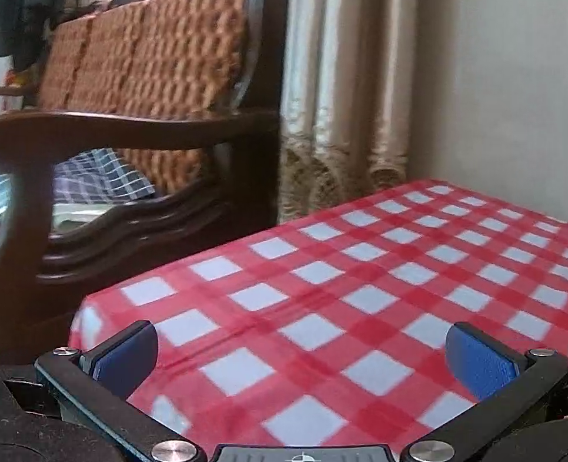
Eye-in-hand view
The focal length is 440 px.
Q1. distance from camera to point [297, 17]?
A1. approx. 0.647m

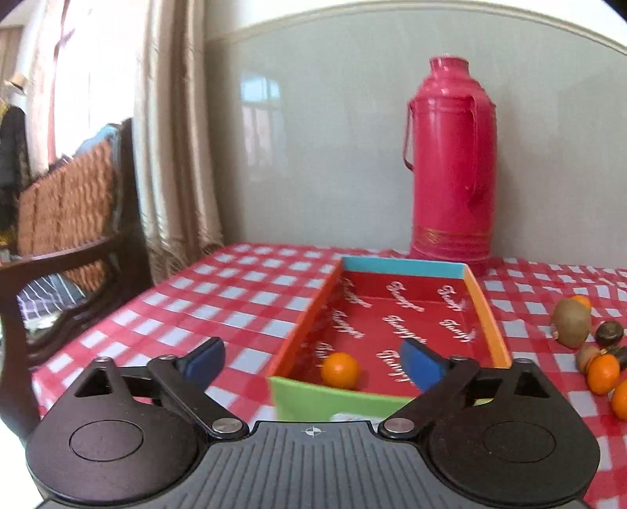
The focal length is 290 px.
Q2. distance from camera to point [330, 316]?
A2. approx. 0.336m

